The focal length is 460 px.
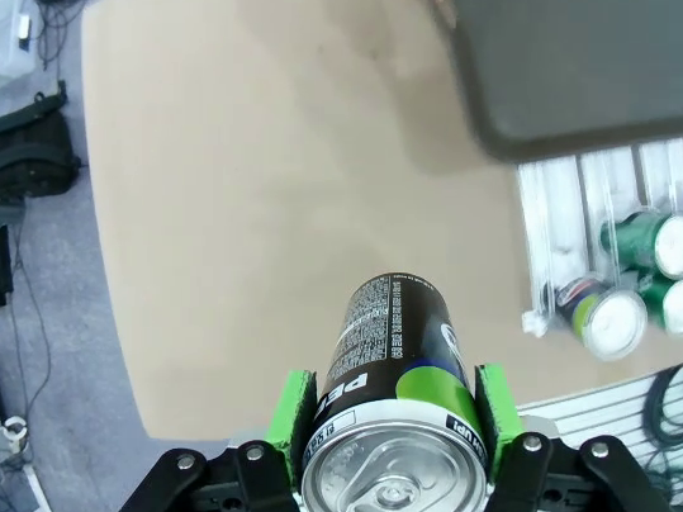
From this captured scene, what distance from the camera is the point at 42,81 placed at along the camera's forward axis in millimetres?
1486

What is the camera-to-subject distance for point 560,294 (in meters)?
0.385

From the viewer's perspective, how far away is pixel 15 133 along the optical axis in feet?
4.222

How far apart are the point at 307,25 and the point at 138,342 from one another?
16.87 inches

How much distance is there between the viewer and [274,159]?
1.585ft

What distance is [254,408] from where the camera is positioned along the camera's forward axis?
20.49 inches

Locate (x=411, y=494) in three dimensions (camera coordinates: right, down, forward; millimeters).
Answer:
(18, 60, 104)

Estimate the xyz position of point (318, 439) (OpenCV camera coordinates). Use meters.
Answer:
(-0.005, 0.046, 0.109)

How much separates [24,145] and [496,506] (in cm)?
167.9

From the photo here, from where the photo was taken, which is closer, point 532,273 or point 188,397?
point 532,273

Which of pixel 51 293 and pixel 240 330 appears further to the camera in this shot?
pixel 51 293

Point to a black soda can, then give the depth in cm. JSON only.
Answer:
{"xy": [399, 347], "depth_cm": 13.8}

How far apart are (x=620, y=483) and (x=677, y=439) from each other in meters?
0.756

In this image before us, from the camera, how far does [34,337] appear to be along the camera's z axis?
5.263ft

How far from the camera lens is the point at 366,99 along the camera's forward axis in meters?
0.463

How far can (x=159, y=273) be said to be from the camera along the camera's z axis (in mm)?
516

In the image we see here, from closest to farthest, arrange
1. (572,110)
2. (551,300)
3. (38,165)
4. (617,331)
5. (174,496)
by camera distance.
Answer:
(174,496) < (572,110) < (617,331) < (551,300) < (38,165)

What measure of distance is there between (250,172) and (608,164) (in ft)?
1.284
